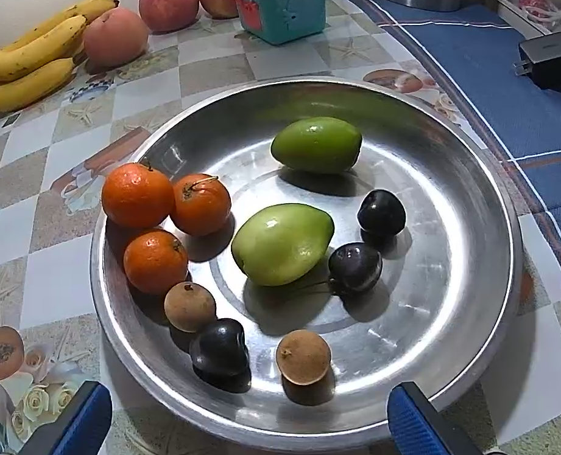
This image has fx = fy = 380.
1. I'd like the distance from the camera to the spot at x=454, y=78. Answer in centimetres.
30
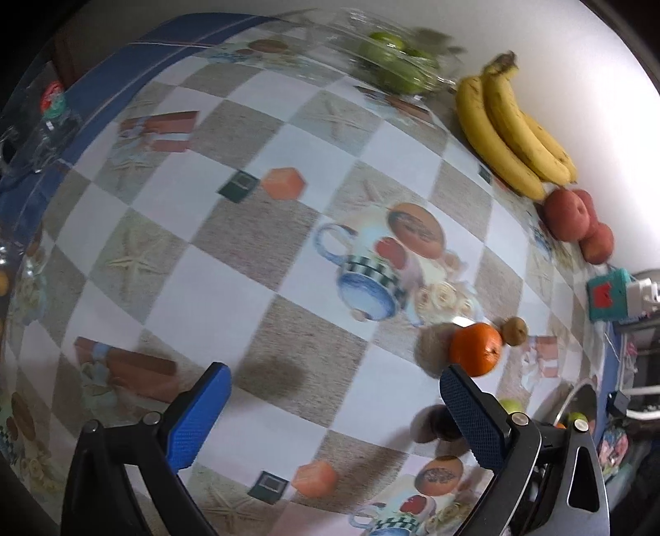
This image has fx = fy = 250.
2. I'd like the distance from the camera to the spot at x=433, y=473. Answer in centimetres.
15
